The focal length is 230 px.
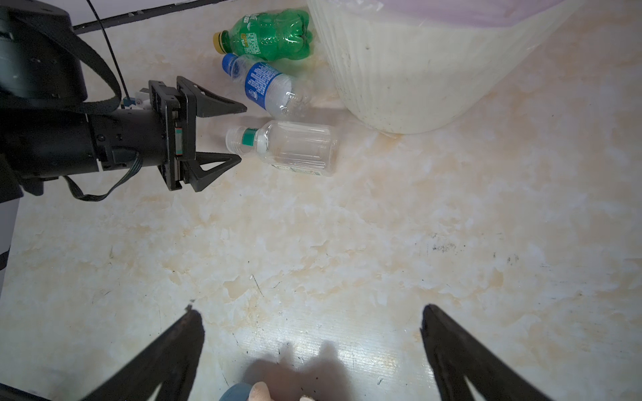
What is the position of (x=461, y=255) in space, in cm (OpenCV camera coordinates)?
(18.7, 7.6, 27.9)

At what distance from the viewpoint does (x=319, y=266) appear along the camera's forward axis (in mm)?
319

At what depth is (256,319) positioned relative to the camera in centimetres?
33.1

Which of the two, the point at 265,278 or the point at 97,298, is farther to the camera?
the point at 97,298

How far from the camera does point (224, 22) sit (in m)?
0.424

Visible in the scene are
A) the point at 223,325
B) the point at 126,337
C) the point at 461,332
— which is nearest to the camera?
the point at 461,332

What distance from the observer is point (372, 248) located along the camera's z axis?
0.305 meters

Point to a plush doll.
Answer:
(257, 392)

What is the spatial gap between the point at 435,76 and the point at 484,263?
0.224 meters

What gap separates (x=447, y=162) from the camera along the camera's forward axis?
297mm

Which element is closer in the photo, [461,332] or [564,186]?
[461,332]

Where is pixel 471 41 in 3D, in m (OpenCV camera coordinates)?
(0.097, -0.084, 0.135)

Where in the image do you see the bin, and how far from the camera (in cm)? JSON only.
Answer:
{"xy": [399, 69], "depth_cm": 17.5}

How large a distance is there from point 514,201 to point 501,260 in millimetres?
70

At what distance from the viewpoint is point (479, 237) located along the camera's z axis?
27.7cm

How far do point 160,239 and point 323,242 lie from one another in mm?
287

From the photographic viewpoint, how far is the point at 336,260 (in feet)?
1.033

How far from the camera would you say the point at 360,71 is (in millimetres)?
204

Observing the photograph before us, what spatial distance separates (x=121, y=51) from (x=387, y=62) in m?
0.591
